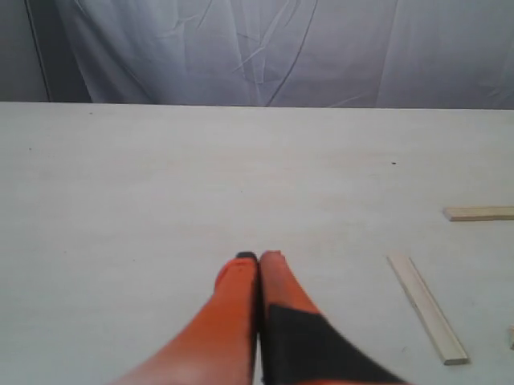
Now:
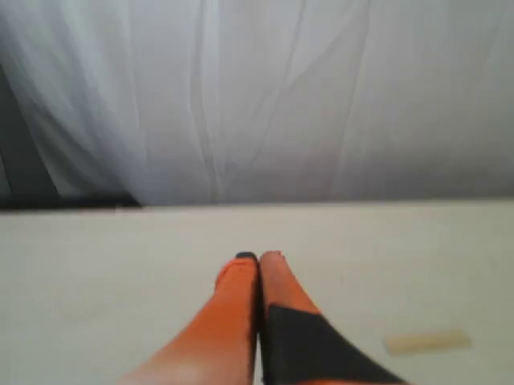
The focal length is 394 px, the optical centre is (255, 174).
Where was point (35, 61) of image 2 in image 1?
out of view
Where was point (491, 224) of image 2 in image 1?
out of view
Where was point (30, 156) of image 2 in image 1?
[70, 70]
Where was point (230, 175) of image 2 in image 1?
[269, 84]
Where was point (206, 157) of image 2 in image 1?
[244, 63]
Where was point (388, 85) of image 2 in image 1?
out of view
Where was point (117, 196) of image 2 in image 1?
hidden
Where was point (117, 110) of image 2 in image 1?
[156, 6]
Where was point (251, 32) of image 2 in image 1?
out of view
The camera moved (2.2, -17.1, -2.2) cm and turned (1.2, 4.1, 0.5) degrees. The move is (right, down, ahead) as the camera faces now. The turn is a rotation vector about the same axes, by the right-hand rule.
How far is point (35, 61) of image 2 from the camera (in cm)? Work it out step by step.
Match in image 1: out of view, so can't triangulate
Estimated depth ≈ 70.8 cm
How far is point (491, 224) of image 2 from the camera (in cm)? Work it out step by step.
Match in image 1: out of view, so can't triangulate
Estimated depth ≈ 78.9 cm
